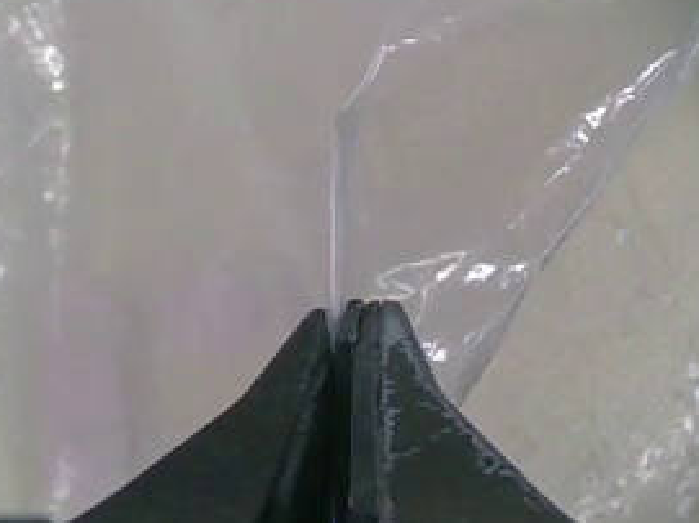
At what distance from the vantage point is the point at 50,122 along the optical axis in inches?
10.04

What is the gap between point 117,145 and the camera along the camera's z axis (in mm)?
255

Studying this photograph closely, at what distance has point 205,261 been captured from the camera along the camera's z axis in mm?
253

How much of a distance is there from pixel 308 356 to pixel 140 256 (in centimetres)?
14.2

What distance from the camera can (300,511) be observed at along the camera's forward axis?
0.272 ft

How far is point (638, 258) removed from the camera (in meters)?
0.37

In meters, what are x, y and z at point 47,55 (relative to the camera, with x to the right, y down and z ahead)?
(-0.069, -0.048, 0.256)

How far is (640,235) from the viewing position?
1.221 feet

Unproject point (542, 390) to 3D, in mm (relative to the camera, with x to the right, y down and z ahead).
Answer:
(63, 41, 363)

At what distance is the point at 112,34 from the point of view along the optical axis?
255 millimetres

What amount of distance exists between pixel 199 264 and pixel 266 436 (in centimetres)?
15.9

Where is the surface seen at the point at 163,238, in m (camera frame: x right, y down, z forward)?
(-0.042, -0.006, 0.254)

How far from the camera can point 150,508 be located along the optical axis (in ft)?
0.27

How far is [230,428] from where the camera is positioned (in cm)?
10.0

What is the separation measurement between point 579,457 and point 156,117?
186 millimetres
